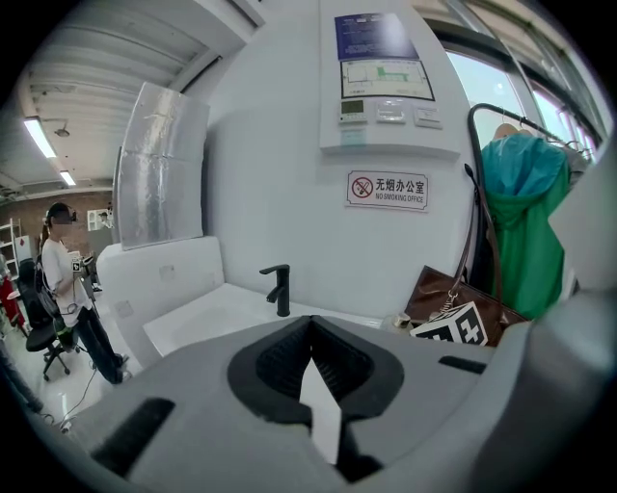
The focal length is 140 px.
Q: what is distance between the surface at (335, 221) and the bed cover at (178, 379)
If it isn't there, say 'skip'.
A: skip
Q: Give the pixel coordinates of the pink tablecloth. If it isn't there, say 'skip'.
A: skip
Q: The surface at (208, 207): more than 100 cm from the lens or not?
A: no
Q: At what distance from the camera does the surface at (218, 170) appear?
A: 60.8 cm
